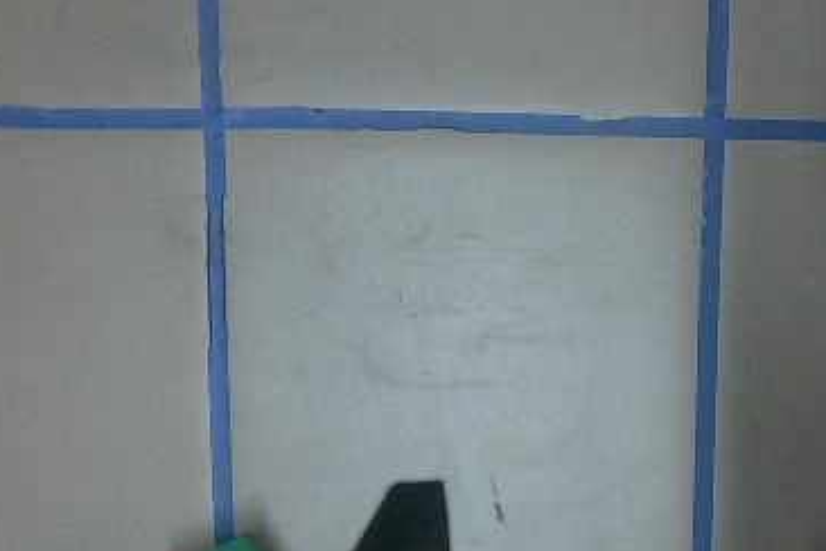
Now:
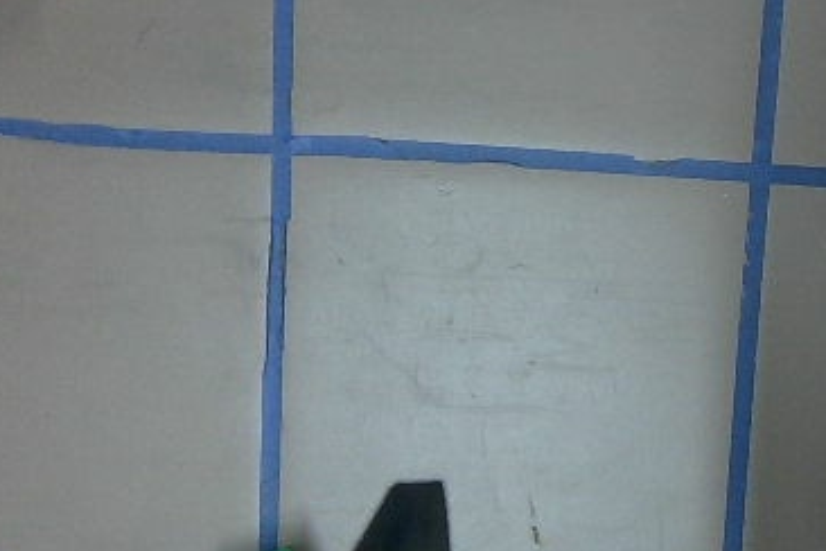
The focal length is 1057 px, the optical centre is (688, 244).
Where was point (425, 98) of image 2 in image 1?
[360, 64]
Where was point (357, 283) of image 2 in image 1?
[300, 260]
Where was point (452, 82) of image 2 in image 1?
[387, 46]
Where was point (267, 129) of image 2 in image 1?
[196, 103]
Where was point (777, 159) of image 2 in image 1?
[732, 113]
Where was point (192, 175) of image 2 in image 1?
[122, 154]
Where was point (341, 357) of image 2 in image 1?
[288, 338]
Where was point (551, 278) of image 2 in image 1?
[502, 247]
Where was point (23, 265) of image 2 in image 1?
out of view
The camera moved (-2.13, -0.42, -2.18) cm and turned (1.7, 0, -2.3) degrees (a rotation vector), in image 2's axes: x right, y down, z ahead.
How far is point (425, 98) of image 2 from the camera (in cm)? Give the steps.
Same point in image 1: (360, 64)
Lens distortion: small
Without the rotation = (360, 64) rotated by (-1.7, 0, 2.3) degrees = (368, 83)
Shift in x = 368 - 425 = -57 px
Pixels from centre = 368 - 688 = -320 px
Depth = (focal length * move right - pixels from centre * move ahead) / shift = (1057 * (-2.13) - (-320) * (-2.18)) / (-57) = (-2251.41 - 697.6) / (-57) = -2949.01 / (-57) = 51.7 cm
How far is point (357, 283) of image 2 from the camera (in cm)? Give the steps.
Same point in image 1: (300, 260)
Lens distortion: small
Without the rotation = (300, 260) rotated by (-1.7, 0, 2.3) degrees = (299, 276)
Shift in x = 299 - 357 = -58 px
Pixels from centre = 299 - 688 = -389 px
Depth = (focal length * move right - pixels from centre * move ahead) / shift = (1057 * (-2.13) - (-389) * (-2.18)) / (-58) = (-2251.41 - 848.02) / (-58) = -3099.43 / (-58) = 53.4 cm
